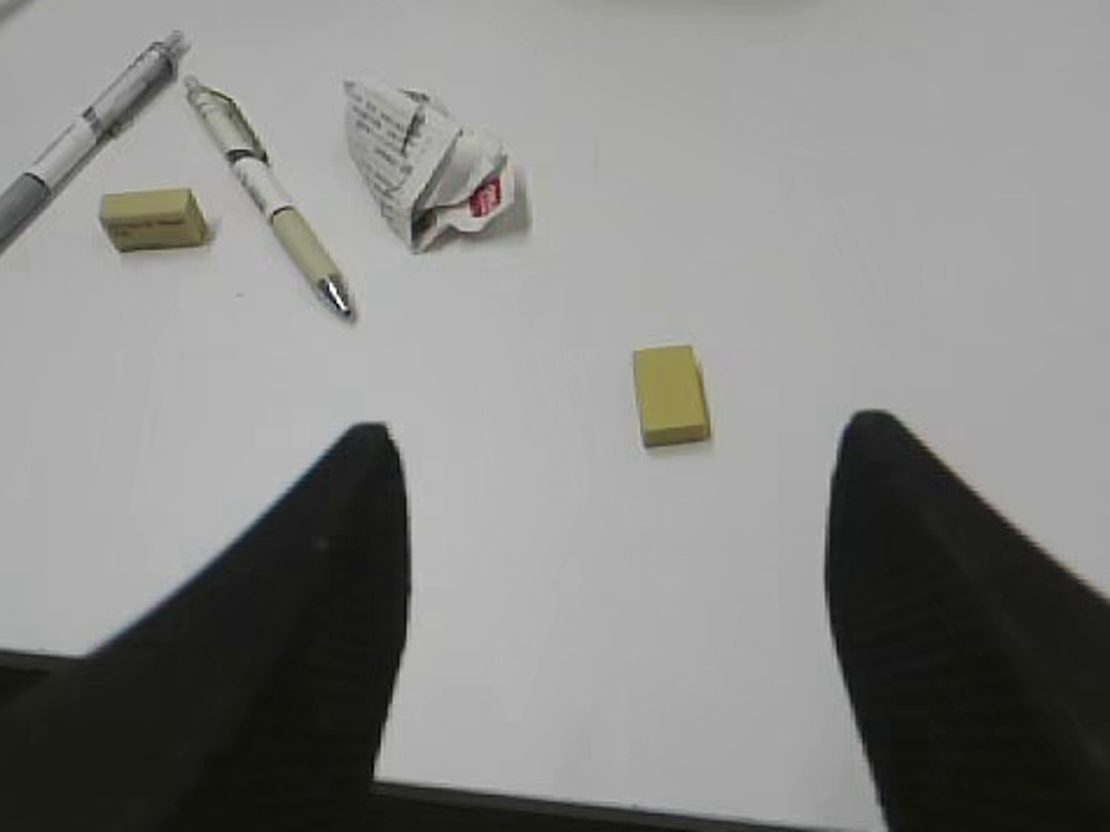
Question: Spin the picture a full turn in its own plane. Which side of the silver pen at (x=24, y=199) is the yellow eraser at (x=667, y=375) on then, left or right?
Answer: right

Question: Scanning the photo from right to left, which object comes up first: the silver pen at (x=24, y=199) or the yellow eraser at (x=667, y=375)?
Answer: the yellow eraser

